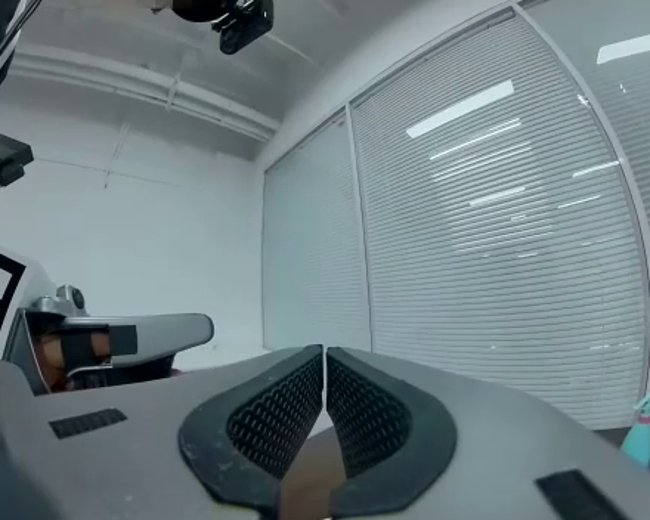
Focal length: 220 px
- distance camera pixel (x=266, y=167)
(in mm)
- Looks like 1931 mm.
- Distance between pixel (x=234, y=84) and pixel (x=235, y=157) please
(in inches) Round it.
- The distance is about 33 in.
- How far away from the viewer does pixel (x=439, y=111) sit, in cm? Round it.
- Looks like 83 cm.
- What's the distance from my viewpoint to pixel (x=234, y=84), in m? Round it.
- About 1.87 m from the camera.
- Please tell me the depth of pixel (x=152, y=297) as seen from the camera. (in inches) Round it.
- Approximately 56 in.
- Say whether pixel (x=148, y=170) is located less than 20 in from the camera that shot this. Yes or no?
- No
